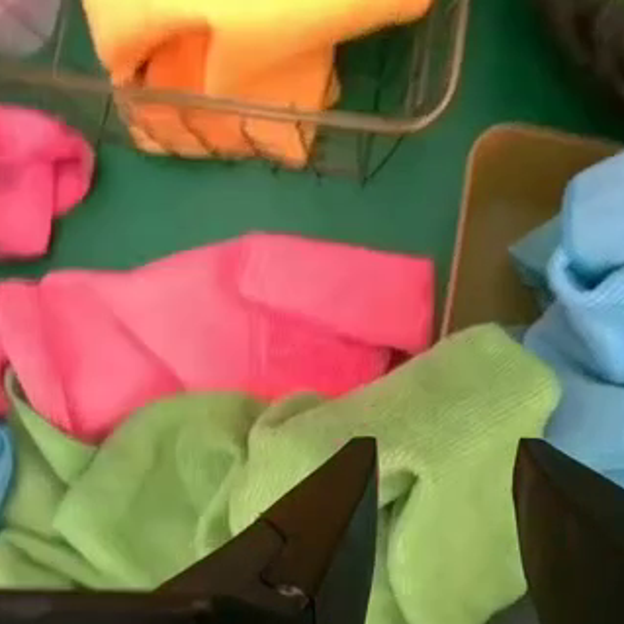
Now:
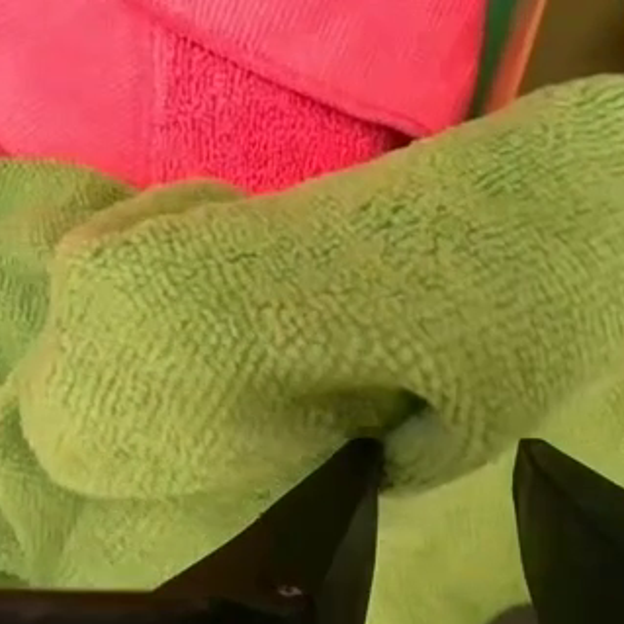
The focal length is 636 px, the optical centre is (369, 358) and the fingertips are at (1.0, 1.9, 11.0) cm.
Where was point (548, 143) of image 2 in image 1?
[450, 363]
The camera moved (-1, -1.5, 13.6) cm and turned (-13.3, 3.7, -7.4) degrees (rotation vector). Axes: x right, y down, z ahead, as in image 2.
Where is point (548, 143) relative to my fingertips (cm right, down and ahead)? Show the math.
Same point in image 1: (450, 363)
Lens distortion: small
With the camera's turn undone = (450, 363) rotated by (13.3, -3.7, 7.4) degrees = (418, 222)
Disparity in x = 418 − 548 = -130 px
Pixels from centre = 418 − 369 = 49 px
Depth = (focal length × move right − pixels from centre × move ahead) / disparity = (636 × (-1) − 49 × 13.6) / (-130) = (-636 − 666.4) / (-130) = -1302.4 / (-130) = 10.0 cm
Right of the camera = (x − centre x) × depth / focal length = (548 − 369) × 10.0 / 636 = 2.8 cm
Down from the camera = (y − centre y) × depth / focal length = (143 − 358) × 10.0 / 636 = -3.4 cm
From the fingertips = (right, down, depth) − fingertips = (2.8, -3.4, 10.0) − (1.0, 1.9, 11.0) = (1.8, -5.3, -1.0) cm
Is that point where the fingertips would close? no
